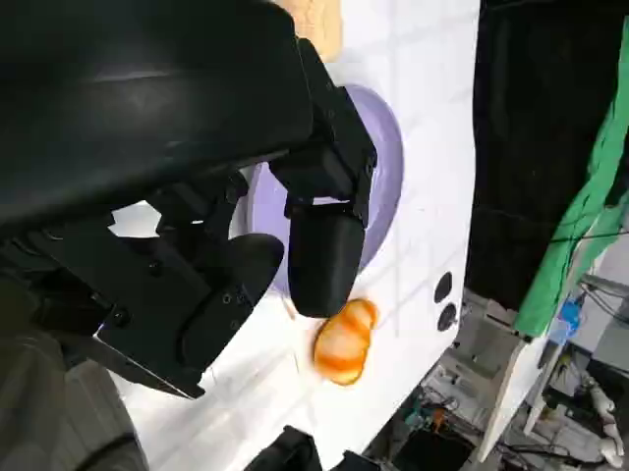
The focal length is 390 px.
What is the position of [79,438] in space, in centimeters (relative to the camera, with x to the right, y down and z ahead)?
(-58.6, 49.3, 93.2)

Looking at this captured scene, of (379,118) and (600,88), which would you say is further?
(600,88)

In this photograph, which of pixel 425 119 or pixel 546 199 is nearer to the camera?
pixel 425 119

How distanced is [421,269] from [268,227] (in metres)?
0.330

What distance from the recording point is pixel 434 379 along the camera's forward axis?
2087 mm

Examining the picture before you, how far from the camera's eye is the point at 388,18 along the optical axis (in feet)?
1.182

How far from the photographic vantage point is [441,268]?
624 mm

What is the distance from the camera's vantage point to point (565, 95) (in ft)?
2.498

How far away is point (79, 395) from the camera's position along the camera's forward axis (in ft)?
2.950

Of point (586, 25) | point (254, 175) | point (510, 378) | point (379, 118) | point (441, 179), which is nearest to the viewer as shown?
point (254, 175)

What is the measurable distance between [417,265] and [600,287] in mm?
1086

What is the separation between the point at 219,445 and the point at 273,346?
10.5 centimetres

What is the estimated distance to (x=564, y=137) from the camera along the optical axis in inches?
31.03

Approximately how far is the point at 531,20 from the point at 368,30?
23.87 inches

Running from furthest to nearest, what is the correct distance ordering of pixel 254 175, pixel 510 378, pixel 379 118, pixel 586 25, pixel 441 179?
pixel 510 378, pixel 586 25, pixel 441 179, pixel 379 118, pixel 254 175

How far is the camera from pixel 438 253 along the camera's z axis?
601 mm

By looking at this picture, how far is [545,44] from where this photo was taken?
75.3 cm

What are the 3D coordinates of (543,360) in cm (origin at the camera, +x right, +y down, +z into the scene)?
(74.7, 41.4, 127.6)

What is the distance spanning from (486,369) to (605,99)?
824mm

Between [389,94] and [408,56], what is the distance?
0.154 feet

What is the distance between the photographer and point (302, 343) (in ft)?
1.356

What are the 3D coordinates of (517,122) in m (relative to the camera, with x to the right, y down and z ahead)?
(0.433, -0.253, 0.841)

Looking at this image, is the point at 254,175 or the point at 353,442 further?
the point at 353,442
